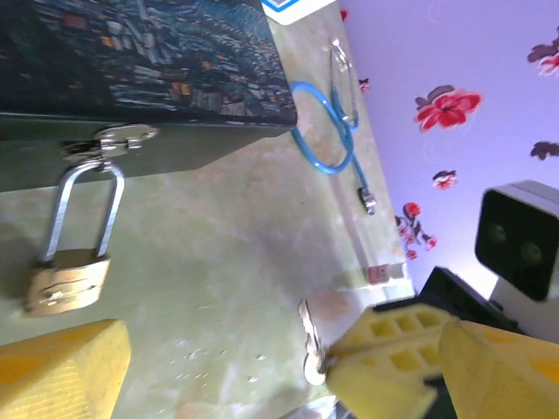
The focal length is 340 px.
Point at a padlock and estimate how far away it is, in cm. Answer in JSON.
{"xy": [68, 277], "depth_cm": 14.2}
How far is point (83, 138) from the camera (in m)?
0.11
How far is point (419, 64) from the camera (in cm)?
69.1
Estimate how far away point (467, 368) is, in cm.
8.1
